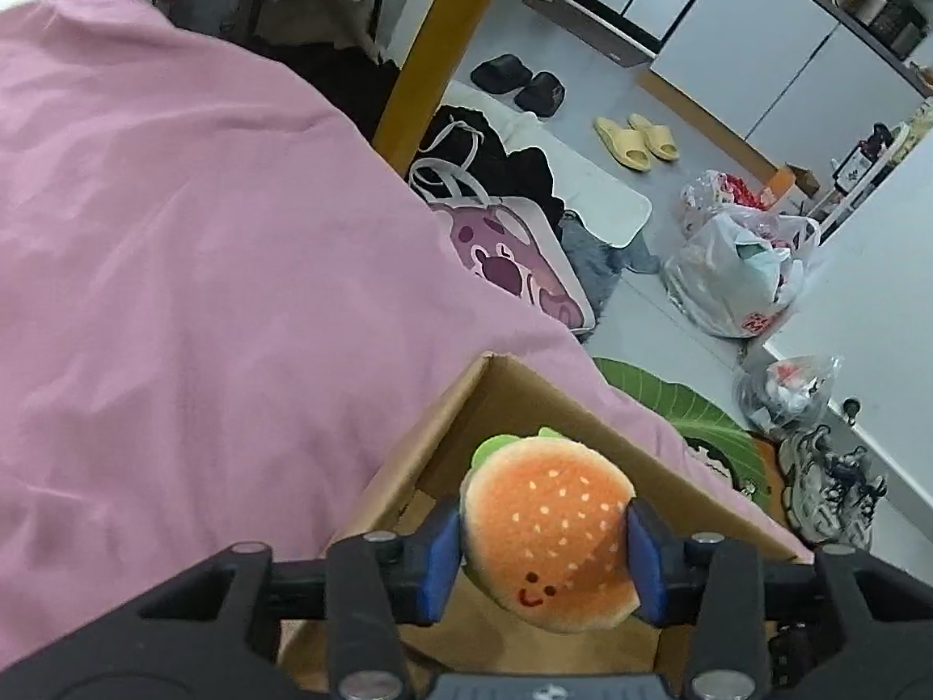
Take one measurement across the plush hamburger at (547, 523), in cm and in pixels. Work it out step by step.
Actual span: about 4.9 cm
Edge pixels: (545, 436), (551, 632)
Span in the image = sqrt((551 - 545)^2 + (632 - 436)^2) = 196 px
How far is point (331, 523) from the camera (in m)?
0.234
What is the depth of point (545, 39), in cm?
204.7
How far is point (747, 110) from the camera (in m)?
2.061
